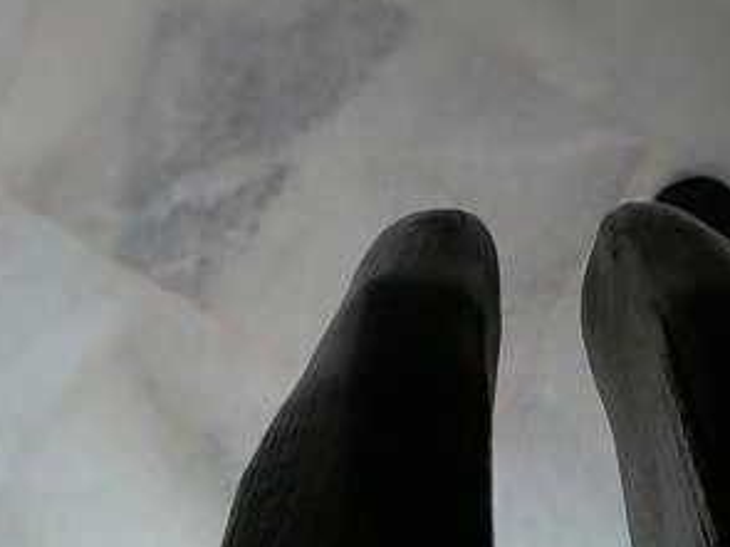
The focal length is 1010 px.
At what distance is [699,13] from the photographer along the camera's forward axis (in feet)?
2.041

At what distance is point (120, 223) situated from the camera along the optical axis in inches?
28.68

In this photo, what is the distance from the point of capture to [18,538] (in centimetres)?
76.2

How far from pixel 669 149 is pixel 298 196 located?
25.4 cm

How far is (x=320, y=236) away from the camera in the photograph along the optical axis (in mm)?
692

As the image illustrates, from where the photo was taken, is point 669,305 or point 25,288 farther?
point 25,288

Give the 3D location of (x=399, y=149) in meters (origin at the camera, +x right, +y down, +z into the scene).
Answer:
(0.024, -0.085, 0.676)

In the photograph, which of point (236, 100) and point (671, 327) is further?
point (236, 100)

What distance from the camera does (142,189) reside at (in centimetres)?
72.3

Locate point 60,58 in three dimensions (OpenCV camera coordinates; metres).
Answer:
(-0.221, -0.158, 0.735)

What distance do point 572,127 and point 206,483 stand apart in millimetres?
354

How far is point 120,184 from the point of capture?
2.385ft

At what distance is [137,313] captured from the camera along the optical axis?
2.390 feet

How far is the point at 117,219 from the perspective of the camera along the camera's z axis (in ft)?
2.391

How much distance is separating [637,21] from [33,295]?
0.470 m

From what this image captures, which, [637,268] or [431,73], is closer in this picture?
[637,268]

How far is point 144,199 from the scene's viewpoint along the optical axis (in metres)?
0.723

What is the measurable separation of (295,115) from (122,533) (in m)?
0.321

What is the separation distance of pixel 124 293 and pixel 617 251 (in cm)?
67.2

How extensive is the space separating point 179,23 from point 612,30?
306 mm

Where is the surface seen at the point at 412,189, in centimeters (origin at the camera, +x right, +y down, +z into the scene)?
(3.2, -5.8, 67.5)
